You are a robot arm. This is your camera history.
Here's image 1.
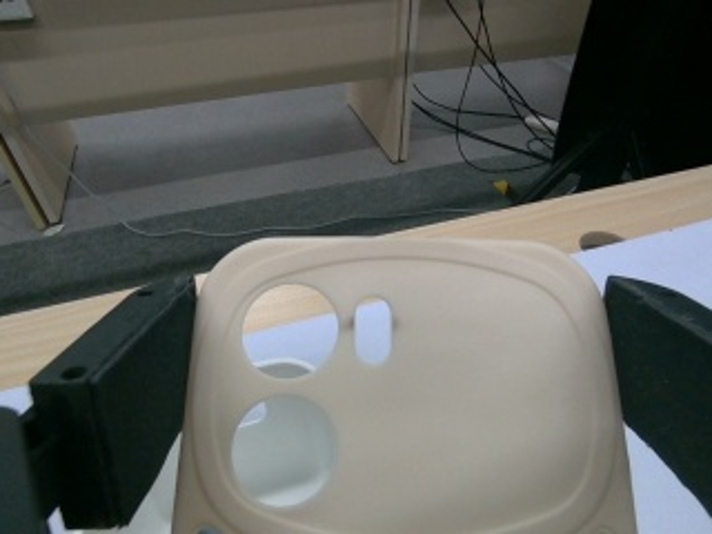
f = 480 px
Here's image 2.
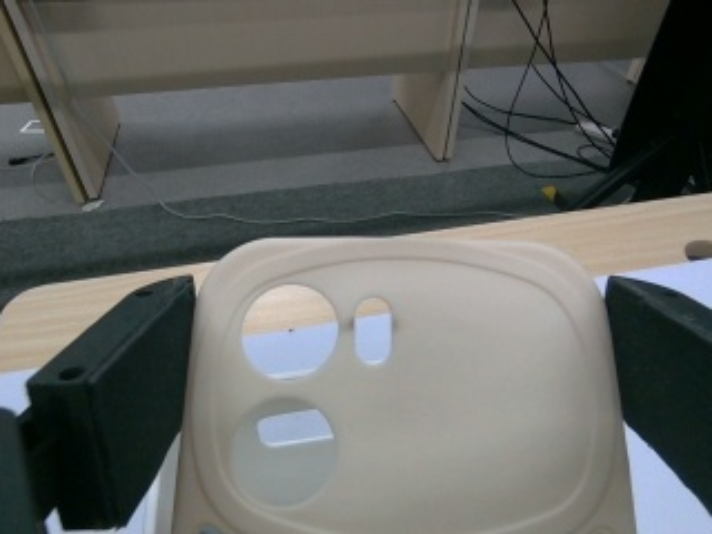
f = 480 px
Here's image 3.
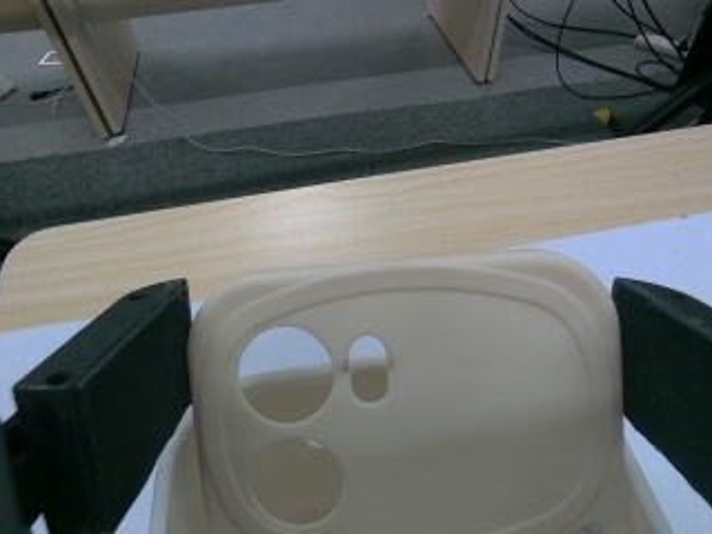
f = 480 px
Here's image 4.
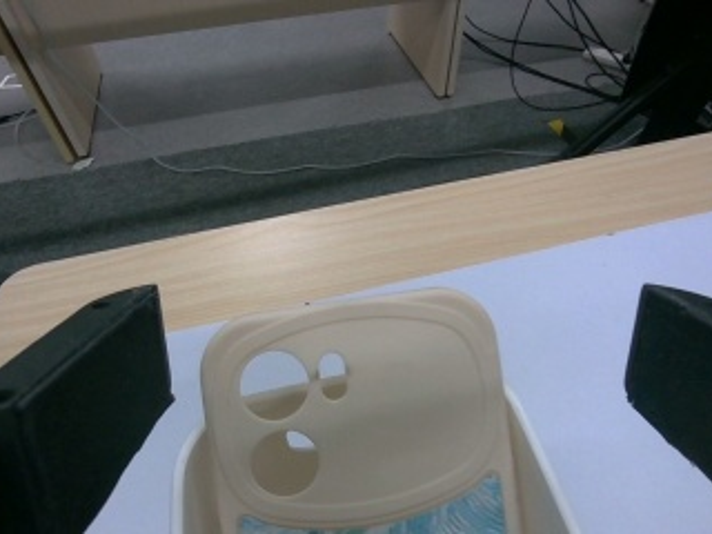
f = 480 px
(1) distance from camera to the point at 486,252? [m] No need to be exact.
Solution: Roughly 0.3 m
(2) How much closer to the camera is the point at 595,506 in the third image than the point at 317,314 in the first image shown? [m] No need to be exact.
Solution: 0.3 m
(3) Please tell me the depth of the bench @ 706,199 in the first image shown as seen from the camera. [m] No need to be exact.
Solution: Roughly 0.5 m
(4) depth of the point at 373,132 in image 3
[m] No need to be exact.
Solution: Roughly 1.5 m
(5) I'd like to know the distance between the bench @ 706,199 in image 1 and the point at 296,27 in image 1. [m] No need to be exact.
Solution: Roughly 1.3 m
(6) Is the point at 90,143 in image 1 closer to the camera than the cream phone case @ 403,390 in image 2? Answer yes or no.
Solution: No
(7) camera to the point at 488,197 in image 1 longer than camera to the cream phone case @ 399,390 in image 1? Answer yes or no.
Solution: Yes
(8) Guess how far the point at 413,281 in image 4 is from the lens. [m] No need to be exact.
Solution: Roughly 0.3 m
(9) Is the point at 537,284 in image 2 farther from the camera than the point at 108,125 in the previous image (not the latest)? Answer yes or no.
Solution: No
